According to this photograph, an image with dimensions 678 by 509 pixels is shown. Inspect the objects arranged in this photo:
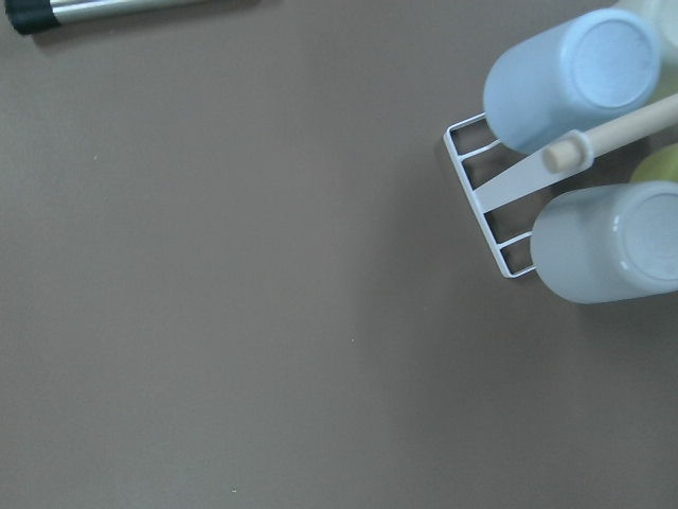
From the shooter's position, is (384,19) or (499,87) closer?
(499,87)

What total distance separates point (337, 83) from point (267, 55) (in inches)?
2.49

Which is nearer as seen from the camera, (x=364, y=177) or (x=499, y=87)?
(x=499, y=87)

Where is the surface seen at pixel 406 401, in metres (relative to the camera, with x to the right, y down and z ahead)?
(0.053, 0.115, 0.396)

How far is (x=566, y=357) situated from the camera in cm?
39.9

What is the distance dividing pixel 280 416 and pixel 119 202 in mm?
218

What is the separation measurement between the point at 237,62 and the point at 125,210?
0.155 meters

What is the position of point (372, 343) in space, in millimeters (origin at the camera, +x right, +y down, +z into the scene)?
(26, 69, 398)

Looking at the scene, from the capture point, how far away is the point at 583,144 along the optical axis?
0.230m

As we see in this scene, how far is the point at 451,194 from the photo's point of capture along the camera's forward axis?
40.7 centimetres

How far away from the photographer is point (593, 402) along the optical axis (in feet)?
1.301

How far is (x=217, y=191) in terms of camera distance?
40.6cm

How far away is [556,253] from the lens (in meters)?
0.299

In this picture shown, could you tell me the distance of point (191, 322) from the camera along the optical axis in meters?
0.399

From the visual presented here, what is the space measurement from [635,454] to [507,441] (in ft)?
0.339

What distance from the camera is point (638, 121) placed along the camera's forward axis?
0.776 ft

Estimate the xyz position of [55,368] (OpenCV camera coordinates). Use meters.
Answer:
(-0.229, 0.089, 0.396)

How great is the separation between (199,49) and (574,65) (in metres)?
0.298

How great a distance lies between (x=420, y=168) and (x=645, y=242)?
19.4 cm

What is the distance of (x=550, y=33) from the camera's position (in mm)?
270

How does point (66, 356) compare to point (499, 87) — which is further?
point (66, 356)
